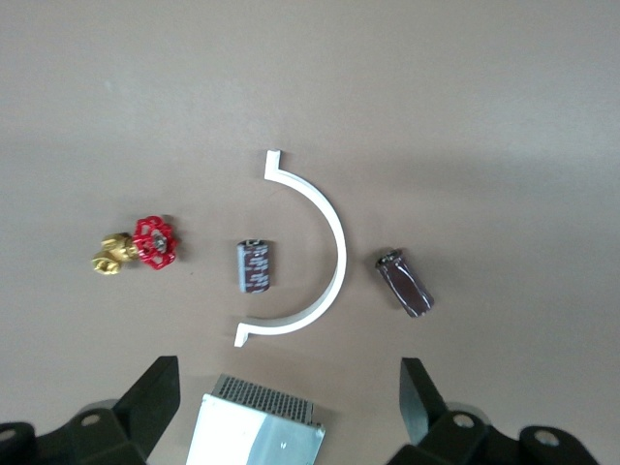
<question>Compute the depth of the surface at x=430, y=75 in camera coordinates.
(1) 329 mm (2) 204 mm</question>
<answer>(1) 329 mm</answer>
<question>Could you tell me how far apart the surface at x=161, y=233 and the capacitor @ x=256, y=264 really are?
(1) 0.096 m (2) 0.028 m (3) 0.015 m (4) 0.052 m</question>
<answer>(1) 0.096 m</answer>
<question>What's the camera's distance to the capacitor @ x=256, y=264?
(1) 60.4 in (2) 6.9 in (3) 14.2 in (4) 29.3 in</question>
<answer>(3) 14.2 in</answer>
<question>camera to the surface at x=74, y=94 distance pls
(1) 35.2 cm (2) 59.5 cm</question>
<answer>(1) 35.2 cm</answer>
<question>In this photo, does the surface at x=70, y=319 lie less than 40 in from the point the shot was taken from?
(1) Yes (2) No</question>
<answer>(1) Yes</answer>
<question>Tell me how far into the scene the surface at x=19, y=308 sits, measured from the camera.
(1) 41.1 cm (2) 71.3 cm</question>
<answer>(1) 41.1 cm</answer>
